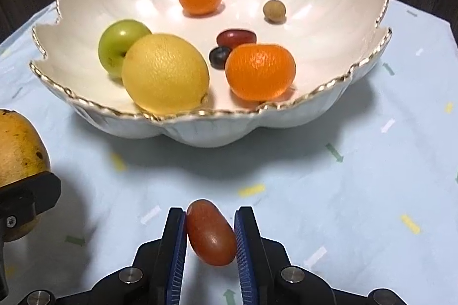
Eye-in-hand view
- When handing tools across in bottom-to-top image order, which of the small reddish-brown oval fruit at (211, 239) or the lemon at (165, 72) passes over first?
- the small reddish-brown oval fruit
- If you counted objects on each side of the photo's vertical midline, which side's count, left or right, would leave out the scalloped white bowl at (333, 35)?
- left
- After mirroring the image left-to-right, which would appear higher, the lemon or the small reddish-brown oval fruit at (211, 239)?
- the lemon
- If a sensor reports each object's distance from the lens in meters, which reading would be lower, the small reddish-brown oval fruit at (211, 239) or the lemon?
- the small reddish-brown oval fruit
